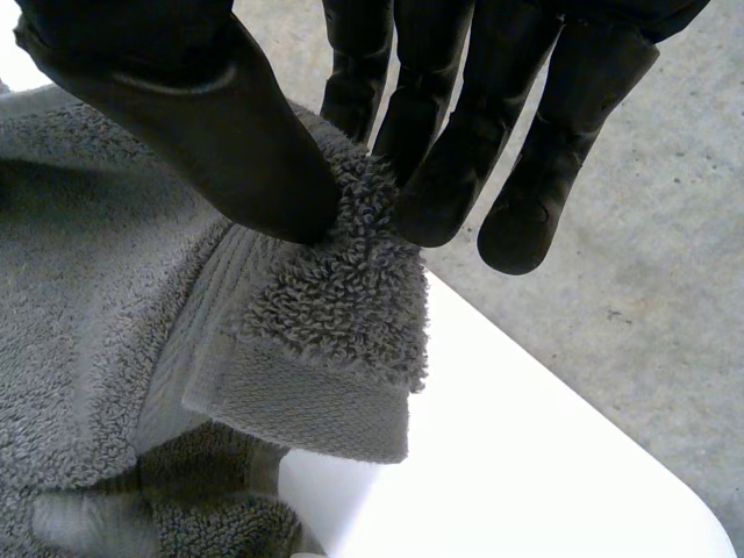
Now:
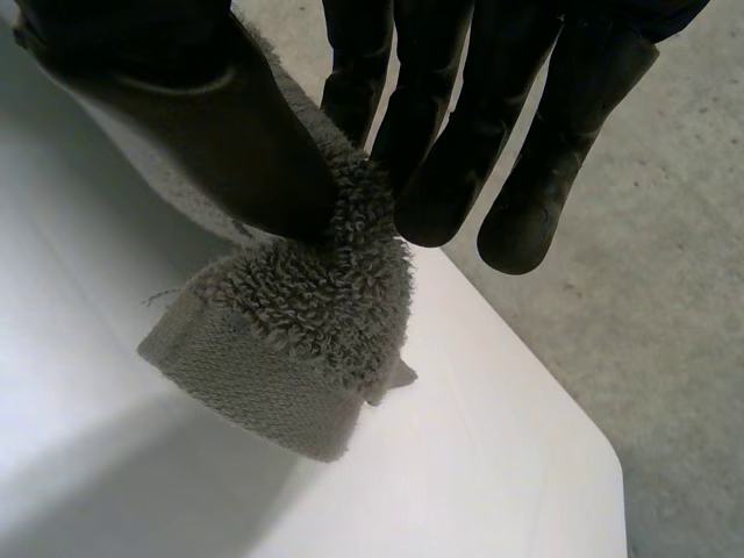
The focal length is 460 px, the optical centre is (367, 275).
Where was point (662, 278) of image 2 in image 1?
[730, 288]
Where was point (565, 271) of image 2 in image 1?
[607, 296]
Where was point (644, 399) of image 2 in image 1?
[736, 439]
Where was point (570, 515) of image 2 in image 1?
out of view
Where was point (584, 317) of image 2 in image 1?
[639, 348]
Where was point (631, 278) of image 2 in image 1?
[691, 293]
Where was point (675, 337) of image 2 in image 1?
out of view
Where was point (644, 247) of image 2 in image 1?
[701, 253]
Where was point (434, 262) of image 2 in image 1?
[448, 306]
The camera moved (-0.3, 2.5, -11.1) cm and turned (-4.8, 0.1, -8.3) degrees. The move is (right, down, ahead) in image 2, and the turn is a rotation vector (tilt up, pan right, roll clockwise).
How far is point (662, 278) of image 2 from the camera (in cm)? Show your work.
Match in image 1: (730, 288)
Lens distortion: small
With the camera's turn undone = (730, 288) rotated by (4.8, -0.1, 8.3) degrees = (725, 302)
Disparity in x = 725 - 662 = 63 px
Pixels from centre = 725 - 367 = 358 px
Depth = (focal length × move right - pixels from centre × move ahead) / disparity = (460 × (-0.3) - 358 × (-11.1)) / 63 = (-138 - (-3973.8)) / 63 = 3835.8 / 63 = 60.9 cm
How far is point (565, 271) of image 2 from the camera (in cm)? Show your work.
Match in image 1: (607, 296)
Lens distortion: small
With the camera's turn undone = (607, 296) rotated by (4.8, -0.1, 8.3) degrees = (602, 292)
Disparity in x = 602 - 565 = 37 px
Pixels from centre = 602 - 367 = 235 px
Depth = (focal length × move right - pixels from centre × move ahead) / disparity = (460 × (-0.3) - 235 × (-11.1)) / 37 = (-138 - (-2608.5)) / 37 = 2470.5 / 37 = 66.8 cm
